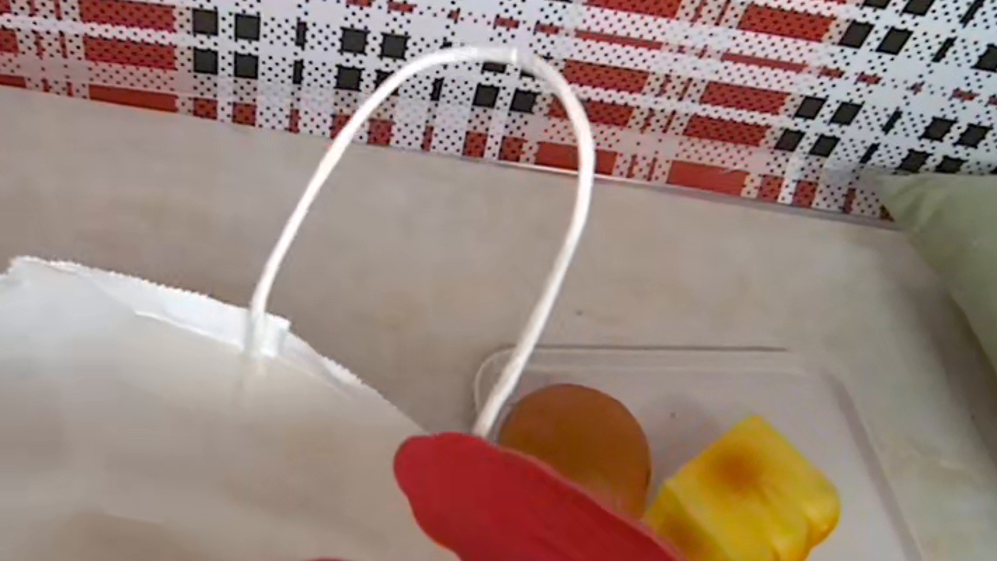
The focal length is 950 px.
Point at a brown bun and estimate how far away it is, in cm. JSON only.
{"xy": [579, 435], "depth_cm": 55.2}
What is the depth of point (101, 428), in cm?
35.3
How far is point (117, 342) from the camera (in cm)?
30.5
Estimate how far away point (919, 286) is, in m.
0.743
